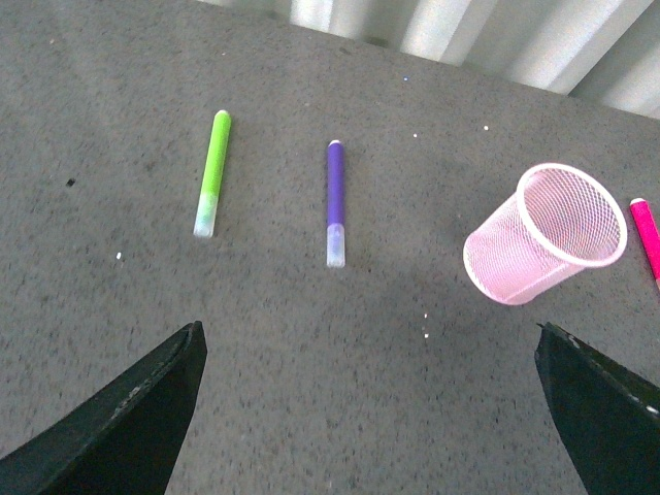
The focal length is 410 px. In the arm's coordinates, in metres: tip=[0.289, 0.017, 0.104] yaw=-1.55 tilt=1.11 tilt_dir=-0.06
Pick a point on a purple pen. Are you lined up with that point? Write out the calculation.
Purple pen: pixel (335, 149)
Spot straight below the gripper: (283, 454)
Error right in the image: about 0.028 m
Error up in the image: about 0.266 m
Image right, in the arm's axes = (cos(yaw), sin(yaw)) = (cos(-1.55), sin(-1.55)) = (0.021, -1.000)
Image up, in the arm's axes = (-sin(yaw), cos(yaw)) = (1.000, 0.021)
Move = error right * image right + error up * image up = 0.028 * (0.021, -1.000) + 0.266 * (1.000, 0.021) = (0.267, -0.022) m
Goal = tip + move = (0.289, 0.017) + (0.267, -0.022) = (0.556, -0.005) m
Length of the move = sqrt(0.267^2 + (-0.022)^2) = 0.268 m
Lined up (within 0.02 m)? 0.268 >= 0.02, so no
